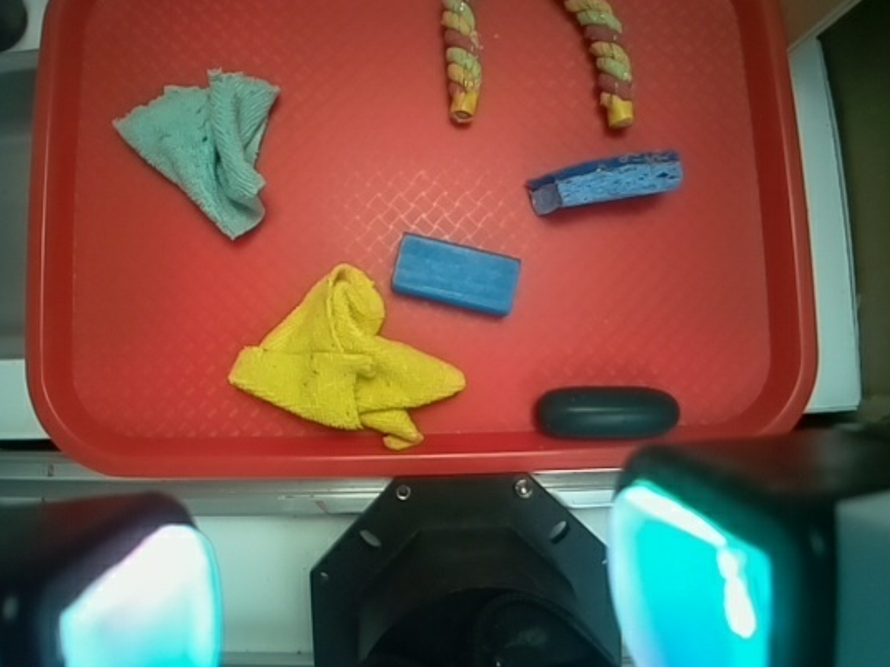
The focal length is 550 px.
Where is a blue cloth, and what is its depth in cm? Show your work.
Location: (209, 144)
Edge pixels: (175, 184), (268, 83)
Apparent size = sqrt((268 - 175)^2 + (184 - 83)^2) = 137 px
Real size ≈ 7.0 cm
Depth = focal length * real size / apparent size = 550 * 7.0 / 137 = 28.1 cm
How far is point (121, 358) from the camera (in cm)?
27.8
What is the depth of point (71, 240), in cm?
28.0
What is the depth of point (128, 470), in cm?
26.4
